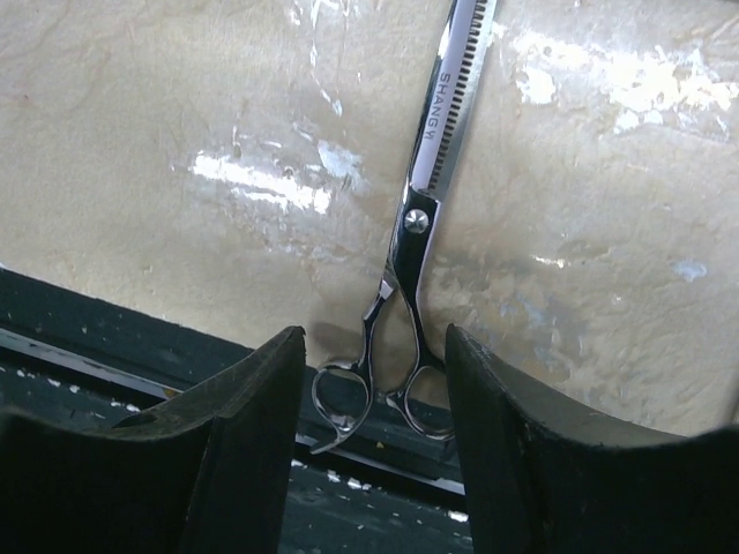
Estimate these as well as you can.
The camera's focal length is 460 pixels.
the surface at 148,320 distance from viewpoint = 0.170 meters
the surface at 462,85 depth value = 0.125 meters
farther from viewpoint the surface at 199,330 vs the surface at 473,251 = the surface at 199,330
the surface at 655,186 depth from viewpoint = 0.126 meters
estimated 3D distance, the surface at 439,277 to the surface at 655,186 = 0.066 meters
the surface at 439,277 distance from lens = 0.145 meters
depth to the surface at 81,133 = 0.148 meters
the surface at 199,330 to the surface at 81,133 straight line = 0.076 meters
